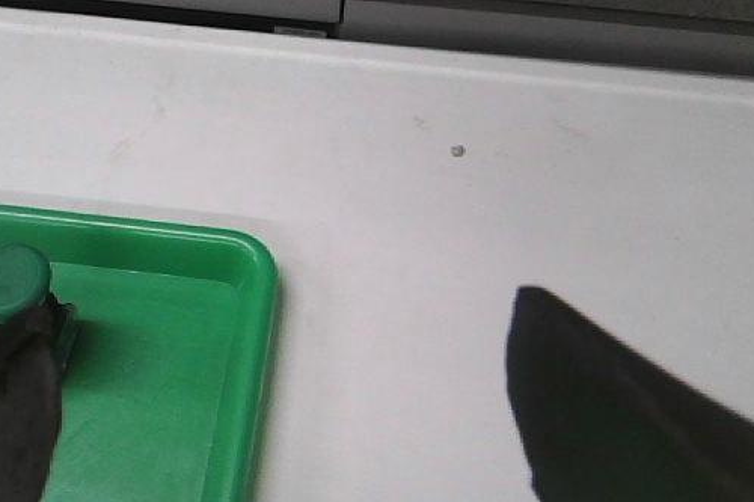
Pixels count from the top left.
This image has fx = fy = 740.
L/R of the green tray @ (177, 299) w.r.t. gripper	Left.
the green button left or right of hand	Left.
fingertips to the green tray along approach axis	0.26 m.
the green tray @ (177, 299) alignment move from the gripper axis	Left: 0.06 m, down: 0.15 m.
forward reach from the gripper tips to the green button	0.19 m.
